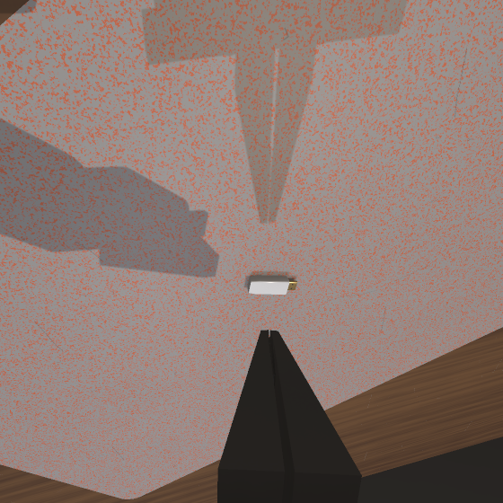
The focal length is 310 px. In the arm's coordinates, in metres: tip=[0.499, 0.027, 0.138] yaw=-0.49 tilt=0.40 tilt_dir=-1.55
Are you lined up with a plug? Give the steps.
Plug: at (270, 285)
Going straight down, the gripper lands at: (246, 264)
Gap right in the image ≈ 0.016 m
Gap up in the image ≈ -0.014 m
Image right, in the arm's axes = (cos(yaw), sin(yaw)) = (cos(-0.49), sin(-0.49)) = (0.882, -0.471)
Image up, in the arm's axes = (-sin(yaw), cos(yaw)) = (0.471, 0.882)
Move = gap right × image right + gap up × image up = 0.016 × (0.882, -0.471) + (-0.014) × (0.471, 0.882) = (0.008, -0.020) m
Target = tip + move = (0.499, 0.027) + (0.008, -0.020) = (0.507, 0.007) m
Distance to move = √(0.008² + (-0.020)²) = 0.022 m
Lined up (within 0.02 m)? 0.022 ≥ 0.02, so no
